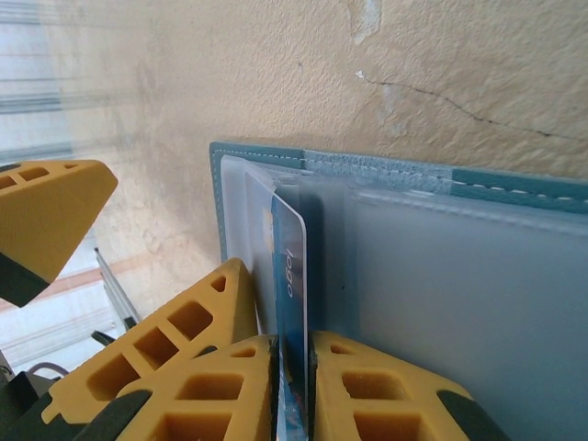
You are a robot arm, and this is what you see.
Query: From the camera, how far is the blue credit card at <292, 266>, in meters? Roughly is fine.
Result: 0.09 m.
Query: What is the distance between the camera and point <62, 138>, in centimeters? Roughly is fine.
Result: 56 cm.
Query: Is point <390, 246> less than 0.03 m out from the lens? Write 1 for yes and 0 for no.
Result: 0
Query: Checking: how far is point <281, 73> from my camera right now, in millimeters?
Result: 100 mm.
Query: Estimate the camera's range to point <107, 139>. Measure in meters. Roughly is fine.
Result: 0.31 m.
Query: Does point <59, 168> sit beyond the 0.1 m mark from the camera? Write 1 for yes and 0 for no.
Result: 1
